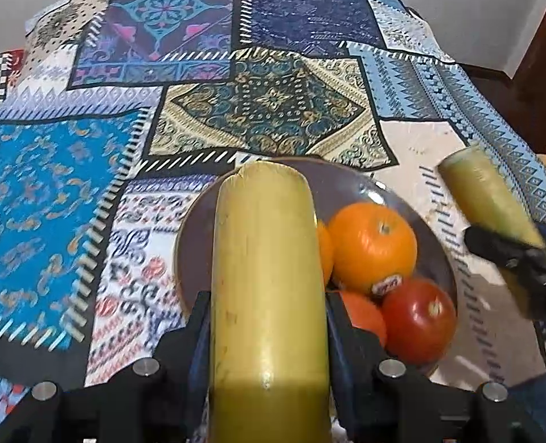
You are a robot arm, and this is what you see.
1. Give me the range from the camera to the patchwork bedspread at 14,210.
0.23 m
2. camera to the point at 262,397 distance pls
0.08 m
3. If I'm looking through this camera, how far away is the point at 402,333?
0.18 m
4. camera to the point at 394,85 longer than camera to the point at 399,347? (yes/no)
Yes
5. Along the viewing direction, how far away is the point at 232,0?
0.41 m
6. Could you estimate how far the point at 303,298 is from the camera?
0.10 m
